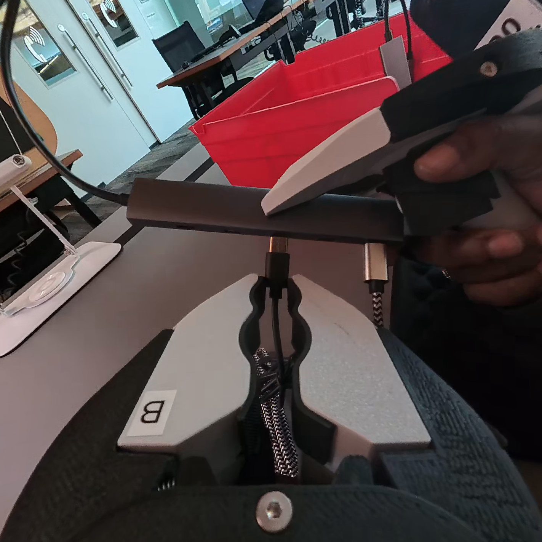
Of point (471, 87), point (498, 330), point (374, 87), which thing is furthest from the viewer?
point (374, 87)

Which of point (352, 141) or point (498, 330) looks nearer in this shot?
point (352, 141)

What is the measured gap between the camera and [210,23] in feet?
16.295

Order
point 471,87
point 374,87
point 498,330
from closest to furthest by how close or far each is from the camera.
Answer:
1. point 471,87
2. point 498,330
3. point 374,87

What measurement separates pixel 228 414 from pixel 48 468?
0.036 meters

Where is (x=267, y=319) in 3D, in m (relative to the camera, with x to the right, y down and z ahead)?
(-0.002, 0.042, 0.253)

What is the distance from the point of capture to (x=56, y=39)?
4044 millimetres

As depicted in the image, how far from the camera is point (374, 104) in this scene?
0.260 meters

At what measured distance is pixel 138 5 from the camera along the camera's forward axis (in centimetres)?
472.4

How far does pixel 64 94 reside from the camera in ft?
13.548

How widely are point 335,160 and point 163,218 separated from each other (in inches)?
2.99

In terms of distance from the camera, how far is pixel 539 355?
13.7 centimetres

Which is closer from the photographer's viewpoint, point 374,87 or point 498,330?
point 498,330

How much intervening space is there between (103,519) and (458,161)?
0.140 metres

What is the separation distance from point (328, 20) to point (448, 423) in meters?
5.183

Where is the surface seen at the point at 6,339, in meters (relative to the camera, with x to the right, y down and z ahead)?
(-0.366, 0.098, 0.428)

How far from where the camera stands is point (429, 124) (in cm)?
11.7

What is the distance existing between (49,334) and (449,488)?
46.7 centimetres

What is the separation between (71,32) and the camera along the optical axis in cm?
414.5

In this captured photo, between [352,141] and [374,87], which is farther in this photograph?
[374,87]

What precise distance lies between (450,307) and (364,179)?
0.093m

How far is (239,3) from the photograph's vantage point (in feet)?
16.485

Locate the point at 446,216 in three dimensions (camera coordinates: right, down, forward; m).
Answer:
(0.071, -0.021, 0.124)
